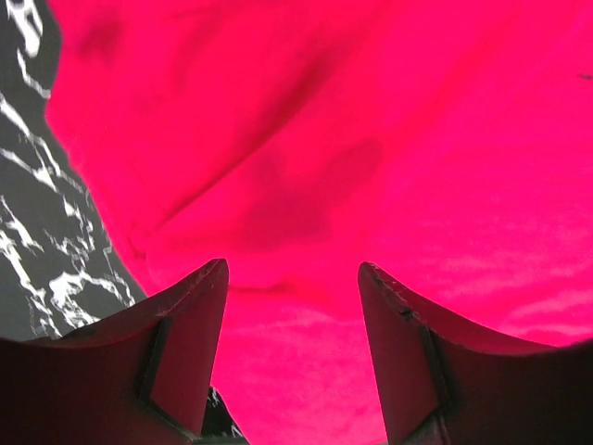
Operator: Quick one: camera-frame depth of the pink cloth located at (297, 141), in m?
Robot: approx. 0.166 meters
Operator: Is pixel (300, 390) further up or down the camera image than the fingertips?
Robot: down
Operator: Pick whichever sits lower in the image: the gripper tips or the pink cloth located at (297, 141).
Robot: the gripper tips
